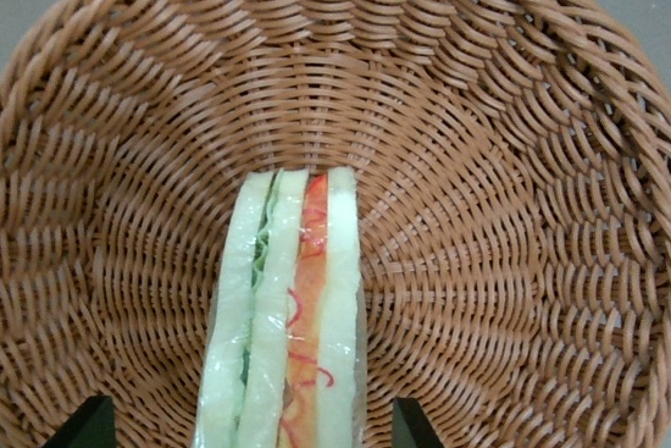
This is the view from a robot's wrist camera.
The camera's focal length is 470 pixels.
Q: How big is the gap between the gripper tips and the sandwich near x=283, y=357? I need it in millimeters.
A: It measures 23 millimeters.
